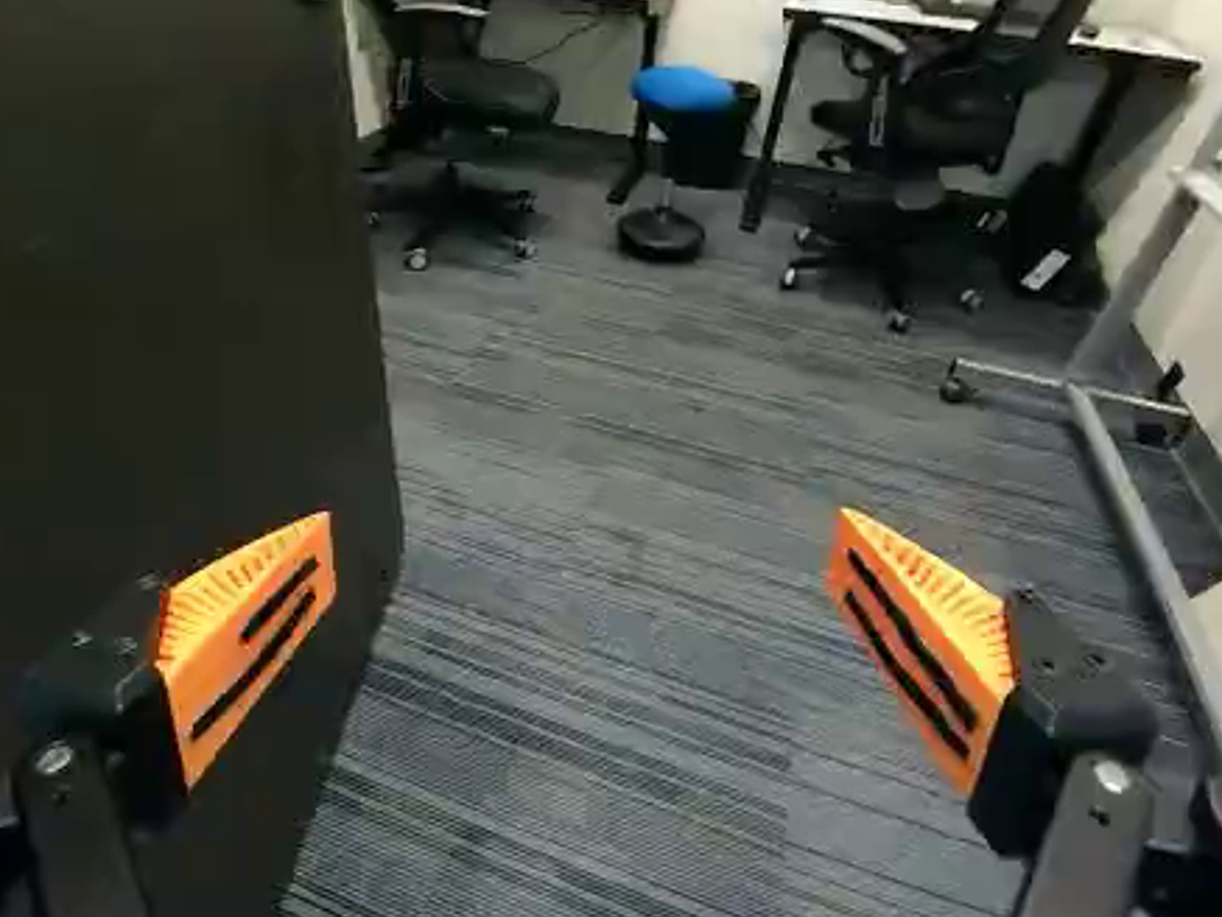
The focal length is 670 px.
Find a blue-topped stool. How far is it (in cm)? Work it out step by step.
Pixel: (703, 110)
Edges: (648, 257), (702, 72)
Apparent size = sqrt((702 - 648)**2 + (257 - 72)**2) = 193 px
True size ~ 59.2 cm
Depth = focal length * true size / apparent size = 670 * 59.2 / 193 = 205.5 cm
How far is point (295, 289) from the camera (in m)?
0.656
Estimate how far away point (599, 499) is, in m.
1.435
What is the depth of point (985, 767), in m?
0.116
